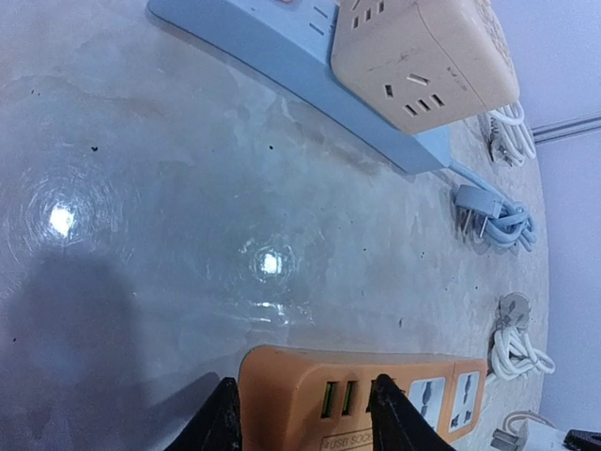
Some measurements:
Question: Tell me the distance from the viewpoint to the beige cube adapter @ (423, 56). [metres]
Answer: 0.10

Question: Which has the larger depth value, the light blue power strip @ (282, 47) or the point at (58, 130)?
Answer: light blue power strip @ (282, 47)

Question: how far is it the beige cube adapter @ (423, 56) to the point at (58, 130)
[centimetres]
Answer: 12

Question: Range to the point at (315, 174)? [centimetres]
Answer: 14

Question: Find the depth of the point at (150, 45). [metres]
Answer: 0.10

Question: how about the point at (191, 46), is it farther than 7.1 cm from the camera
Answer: Yes

